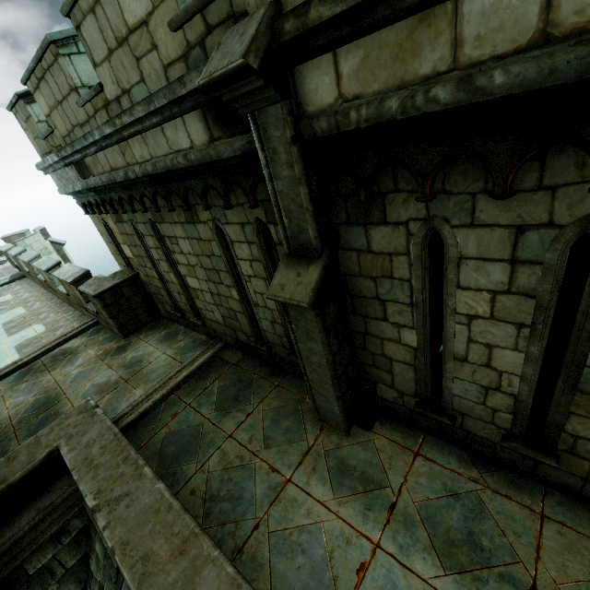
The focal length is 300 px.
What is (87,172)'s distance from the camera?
6.10m

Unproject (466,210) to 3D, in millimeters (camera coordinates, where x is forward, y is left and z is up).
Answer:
(2350, -1369, 672)

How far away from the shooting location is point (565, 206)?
197 centimetres

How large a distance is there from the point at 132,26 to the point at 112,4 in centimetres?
34

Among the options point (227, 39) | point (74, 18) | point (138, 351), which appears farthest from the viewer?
point (138, 351)

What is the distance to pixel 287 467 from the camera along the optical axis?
420 cm

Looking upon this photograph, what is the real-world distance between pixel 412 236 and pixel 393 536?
326 centimetres

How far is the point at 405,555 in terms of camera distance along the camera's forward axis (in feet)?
10.2

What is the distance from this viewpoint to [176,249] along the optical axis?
595cm

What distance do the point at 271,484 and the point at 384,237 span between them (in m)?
3.58

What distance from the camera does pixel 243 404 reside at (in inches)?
212

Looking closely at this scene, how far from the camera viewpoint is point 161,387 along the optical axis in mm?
6164

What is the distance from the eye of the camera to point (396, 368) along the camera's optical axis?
12.5 ft

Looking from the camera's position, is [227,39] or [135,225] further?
[135,225]

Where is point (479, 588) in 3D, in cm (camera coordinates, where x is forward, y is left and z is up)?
(278, -174, -277)

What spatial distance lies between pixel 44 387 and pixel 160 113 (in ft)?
24.1

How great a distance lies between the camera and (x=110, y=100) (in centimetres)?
420

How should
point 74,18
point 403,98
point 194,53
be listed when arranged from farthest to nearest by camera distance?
1. point 74,18
2. point 194,53
3. point 403,98

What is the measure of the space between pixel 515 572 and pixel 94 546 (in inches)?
217

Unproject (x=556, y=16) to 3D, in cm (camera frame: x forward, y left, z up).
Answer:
(144, -127, 136)

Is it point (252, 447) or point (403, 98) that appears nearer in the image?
point (403, 98)

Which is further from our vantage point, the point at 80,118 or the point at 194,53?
the point at 80,118

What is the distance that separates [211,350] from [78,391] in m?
3.18
